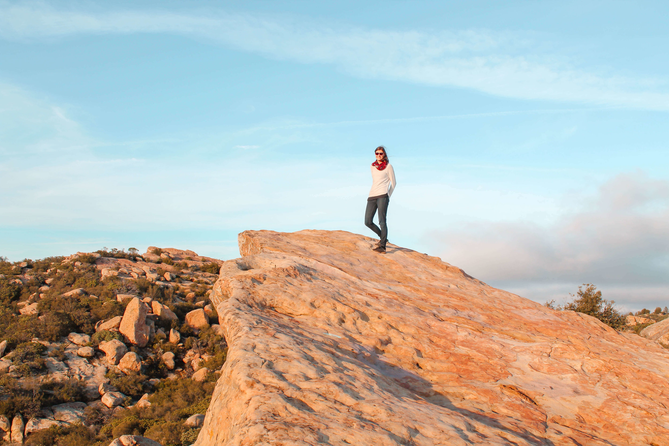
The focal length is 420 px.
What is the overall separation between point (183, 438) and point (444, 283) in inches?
352

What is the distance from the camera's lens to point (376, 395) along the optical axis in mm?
4449

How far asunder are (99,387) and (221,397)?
1401 centimetres

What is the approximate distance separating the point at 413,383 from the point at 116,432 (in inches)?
454

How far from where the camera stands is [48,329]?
17.6m

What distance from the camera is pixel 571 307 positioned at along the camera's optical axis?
22.2m

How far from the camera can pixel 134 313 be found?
1866cm

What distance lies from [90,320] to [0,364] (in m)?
3.71

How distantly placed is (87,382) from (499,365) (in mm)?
15475

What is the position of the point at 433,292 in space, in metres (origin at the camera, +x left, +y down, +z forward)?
(-2.20, 1.53, 9.38)

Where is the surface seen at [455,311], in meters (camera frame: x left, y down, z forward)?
(-2.44, 1.78, 8.50)

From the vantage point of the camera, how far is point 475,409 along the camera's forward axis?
521 centimetres

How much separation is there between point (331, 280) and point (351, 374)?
377 cm

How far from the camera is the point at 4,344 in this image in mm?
16422

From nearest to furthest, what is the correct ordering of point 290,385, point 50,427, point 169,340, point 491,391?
point 290,385 < point 491,391 < point 50,427 < point 169,340

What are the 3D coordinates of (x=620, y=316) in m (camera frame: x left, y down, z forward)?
(-14.61, 4.79, 21.62)

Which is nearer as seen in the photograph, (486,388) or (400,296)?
(486,388)

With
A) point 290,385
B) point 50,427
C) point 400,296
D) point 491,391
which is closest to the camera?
point 290,385

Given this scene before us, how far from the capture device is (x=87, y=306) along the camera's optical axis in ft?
66.6

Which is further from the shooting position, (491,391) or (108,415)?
(108,415)

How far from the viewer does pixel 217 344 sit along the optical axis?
1930 centimetres

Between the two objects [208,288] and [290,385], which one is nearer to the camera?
[290,385]

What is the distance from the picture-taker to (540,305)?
1045cm
